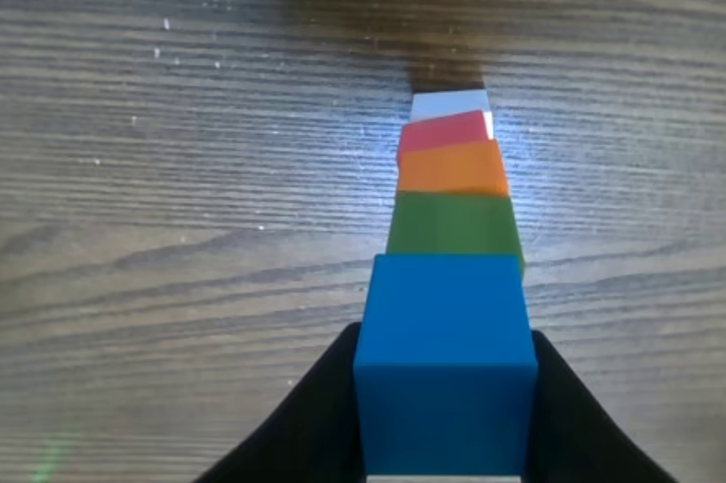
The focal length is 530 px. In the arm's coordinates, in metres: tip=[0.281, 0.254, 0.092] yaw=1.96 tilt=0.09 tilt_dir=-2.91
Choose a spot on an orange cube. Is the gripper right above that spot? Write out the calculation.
Orange cube: pixel (461, 168)
Where the gripper would land: (443, 359)
Error right in the picture: about 0.004 m
Error up in the picture: about 0.022 m
Picture right, in the arm's axes = (cos(yaw), sin(yaw)) = (cos(1.96), sin(1.96)) = (-0.379, 0.925)
Picture up, in the arm's axes = (-sin(yaw), cos(yaw)) = (-0.925, -0.379)
Move = error right * picture right + error up * picture up = 0.004 * (-0.379, 0.925) + 0.022 * (-0.925, -0.379) = (-0.022, -0.005) m
New position = tip + move = (0.281, 0.254) + (-0.022, -0.005) = (0.259, 0.249) m
Distance to move = sqrt((-0.022)^2 + (-0.005)^2) = 0.023 m
Lined up (within 0.02 m)? 0.023 >= 0.02, so no
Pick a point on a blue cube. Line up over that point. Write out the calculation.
Blue cube: pixel (446, 366)
Where the gripper would land: (443, 359)
Error right in the picture: about 0.000 m
Error up in the picture: about 0.014 m
Picture right, in the arm's axes = (cos(yaw), sin(yaw)) = (cos(1.96), sin(1.96)) = (-0.379, 0.925)
Picture up, in the arm's axes = (-sin(yaw), cos(yaw)) = (-0.925, -0.379)
Move = error right * picture right + error up * picture up = 0.000 * (-0.379, 0.925) + 0.014 * (-0.925, -0.379) = (-0.013, -0.005) m
New position = tip + move = (0.281, 0.254) + (-0.013, -0.005) = (0.268, 0.249) m
Distance to move = sqrt((-0.013)^2 + (-0.005)^2) = 0.014 m
Lined up already (within 0.02 m)? 0.014 < 0.02, so yes
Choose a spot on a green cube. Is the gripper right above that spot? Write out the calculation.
Green cube: pixel (446, 223)
Where the gripper would land: (443, 359)
Error right in the picture: about 0.000 m
Error up in the picture: about 0.018 m
Picture right, in the arm's axes = (cos(yaw), sin(yaw)) = (cos(1.96), sin(1.96)) = (-0.379, 0.925)
Picture up, in the arm's axes = (-sin(yaw), cos(yaw)) = (-0.925, -0.379)
Move = error right * picture right + error up * picture up = 0.000 * (-0.379, 0.925) + 0.018 * (-0.925, -0.379) = (-0.017, -0.007) m
New position = tip + move = (0.281, 0.254) + (-0.017, -0.007) = (0.264, 0.247) m
Distance to move = sqrt((-0.017)^2 + (-0.007)^2) = 0.018 m
Lined up (within 0.02 m)? 0.018 < 0.02, so yes
